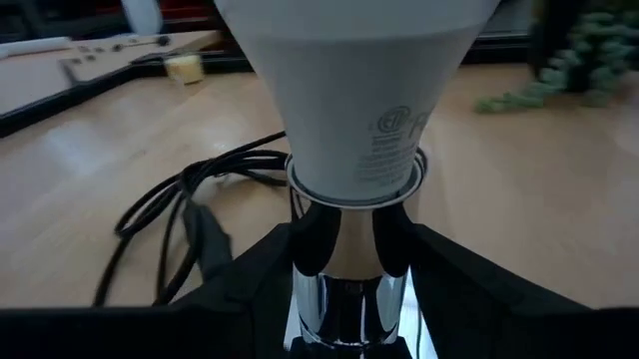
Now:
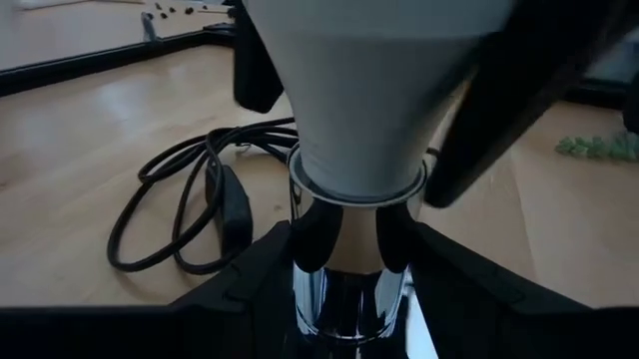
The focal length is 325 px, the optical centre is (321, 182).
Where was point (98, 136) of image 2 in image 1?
[28, 193]
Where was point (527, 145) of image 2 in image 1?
[446, 111]
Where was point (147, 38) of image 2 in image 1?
[69, 85]
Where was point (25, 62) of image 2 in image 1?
out of view
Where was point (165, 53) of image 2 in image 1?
[94, 95]
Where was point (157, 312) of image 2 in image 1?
on the gripper
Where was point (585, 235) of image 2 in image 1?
[498, 182]
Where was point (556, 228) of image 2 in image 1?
[472, 182]
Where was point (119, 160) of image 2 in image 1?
[52, 212]
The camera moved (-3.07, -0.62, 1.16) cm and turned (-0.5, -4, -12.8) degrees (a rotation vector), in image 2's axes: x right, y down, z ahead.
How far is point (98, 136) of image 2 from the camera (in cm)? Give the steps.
In image 1: (28, 193)
Lens distortion: small
Without the rotation = (28, 193) rotated by (0.5, 4, 12.8) degrees = (71, 131)
Disparity in x = 71 - 98 = -27 px
Pixels from centre = 71 - 321 = -250 px
Depth = (focal length · move right - pixels from centre · move ahead) / disparity = (325 · (-3.07) - (-250) · 1.16) / (-27) = (-997.75 - (-290)) / (-27) = -707.75 / (-27) = 26.2 cm
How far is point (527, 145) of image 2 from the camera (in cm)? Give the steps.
In image 1: (446, 111)
Lens distortion: small
Without the rotation = (446, 111) rotated by (0.5, 4, 12.8) degrees = (486, 139)
Disparity in x = 486 - 527 = -41 px
Pixels from centre = 486 - 321 = 165 px
Depth = (focal length · move right - pixels from centre · move ahead) / disparity = (325 · (-3.07) - 165 · 1.16) / (-41) = (-997.75 - 191.4) / (-41) = -1189.15 / (-41) = 29.0 cm
